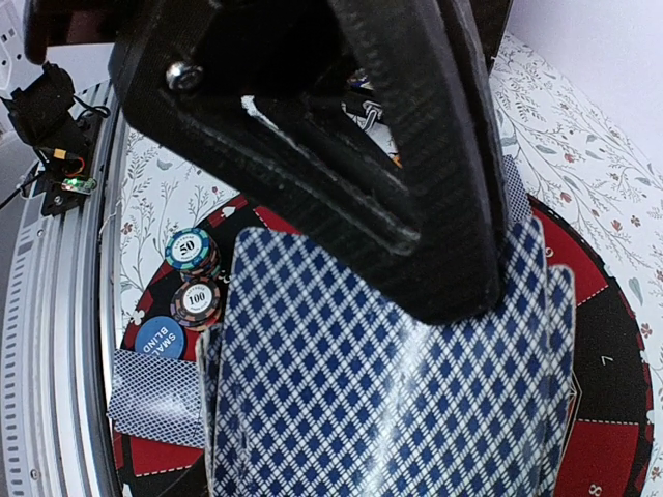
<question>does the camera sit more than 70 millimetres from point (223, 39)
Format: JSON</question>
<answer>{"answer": false}</answer>
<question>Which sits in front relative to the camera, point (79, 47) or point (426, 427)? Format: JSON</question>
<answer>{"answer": "point (426, 427)"}</answer>
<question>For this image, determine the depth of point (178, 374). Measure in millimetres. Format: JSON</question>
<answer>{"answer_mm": 244}</answer>
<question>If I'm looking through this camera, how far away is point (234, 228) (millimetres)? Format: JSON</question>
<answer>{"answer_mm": 321}</answer>
